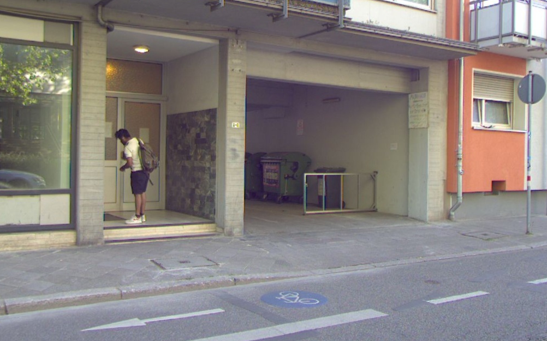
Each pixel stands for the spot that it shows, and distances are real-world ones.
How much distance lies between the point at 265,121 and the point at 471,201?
697 cm

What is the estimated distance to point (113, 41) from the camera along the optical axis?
951cm

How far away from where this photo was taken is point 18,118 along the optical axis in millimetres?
11662

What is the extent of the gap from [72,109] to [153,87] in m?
3.68

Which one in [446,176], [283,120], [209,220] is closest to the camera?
[209,220]

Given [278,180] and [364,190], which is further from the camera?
[278,180]

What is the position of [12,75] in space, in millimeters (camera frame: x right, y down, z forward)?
(-5649, -1984, 11127)

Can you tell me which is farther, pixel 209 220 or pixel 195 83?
pixel 195 83

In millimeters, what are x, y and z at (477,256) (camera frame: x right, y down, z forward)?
(3190, 1302, 8851)

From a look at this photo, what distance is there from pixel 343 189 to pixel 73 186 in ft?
27.7

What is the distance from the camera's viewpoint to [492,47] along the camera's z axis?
13.3 m

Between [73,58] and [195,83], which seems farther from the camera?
[195,83]

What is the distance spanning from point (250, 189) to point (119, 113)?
24.6 ft

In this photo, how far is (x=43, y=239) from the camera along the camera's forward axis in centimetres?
772

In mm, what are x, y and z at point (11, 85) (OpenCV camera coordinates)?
(-6448, -1995, 12602)

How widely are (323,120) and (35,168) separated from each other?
8200 millimetres

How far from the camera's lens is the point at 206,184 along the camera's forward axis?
385 inches

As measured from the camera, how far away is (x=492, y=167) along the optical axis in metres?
13.6

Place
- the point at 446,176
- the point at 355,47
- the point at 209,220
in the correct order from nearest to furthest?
the point at 209,220 → the point at 355,47 → the point at 446,176

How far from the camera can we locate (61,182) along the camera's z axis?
845cm

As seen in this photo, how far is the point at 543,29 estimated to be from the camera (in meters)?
12.7

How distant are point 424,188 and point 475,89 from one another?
120 inches

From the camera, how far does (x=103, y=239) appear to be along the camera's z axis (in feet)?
26.9
